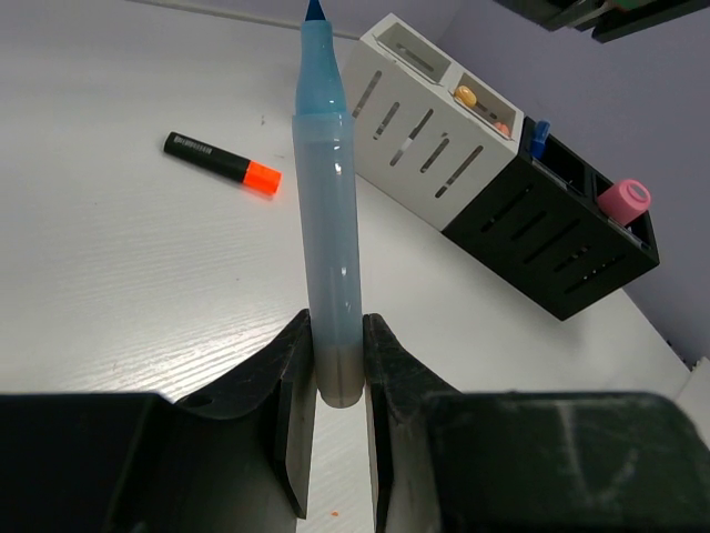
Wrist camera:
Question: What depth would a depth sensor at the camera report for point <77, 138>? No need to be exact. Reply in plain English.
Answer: I'd estimate 35 cm.

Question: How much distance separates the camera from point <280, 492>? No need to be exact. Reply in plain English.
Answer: Roughly 6 cm from the viewpoint.

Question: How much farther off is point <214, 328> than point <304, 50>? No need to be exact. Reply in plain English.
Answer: My estimate is 21 cm.

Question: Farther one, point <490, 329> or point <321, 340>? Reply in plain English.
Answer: It's point <490, 329>.

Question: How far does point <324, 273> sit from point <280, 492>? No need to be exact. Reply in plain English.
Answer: My estimate is 6 cm.

